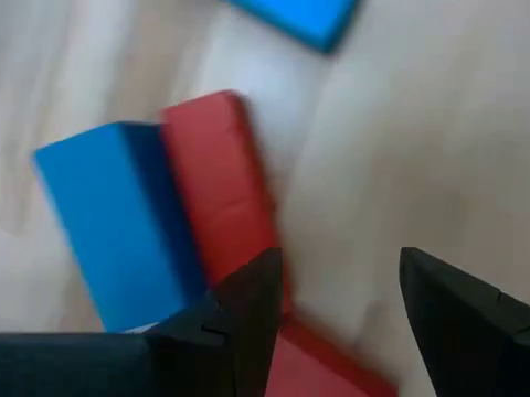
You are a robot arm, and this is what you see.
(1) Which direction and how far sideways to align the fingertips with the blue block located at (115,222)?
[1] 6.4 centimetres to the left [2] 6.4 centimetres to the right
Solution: [1] 6.4 centimetres to the left
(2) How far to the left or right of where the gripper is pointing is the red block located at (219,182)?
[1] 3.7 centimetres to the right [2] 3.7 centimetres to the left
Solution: [2] 3.7 centimetres to the left
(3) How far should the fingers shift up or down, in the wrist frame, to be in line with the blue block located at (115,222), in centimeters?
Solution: 1.5 centimetres up
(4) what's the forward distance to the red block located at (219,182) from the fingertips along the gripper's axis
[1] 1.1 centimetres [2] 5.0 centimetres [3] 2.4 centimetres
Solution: [1] 1.1 centimetres
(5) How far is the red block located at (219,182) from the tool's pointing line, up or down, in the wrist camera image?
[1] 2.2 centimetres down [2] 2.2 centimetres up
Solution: [2] 2.2 centimetres up
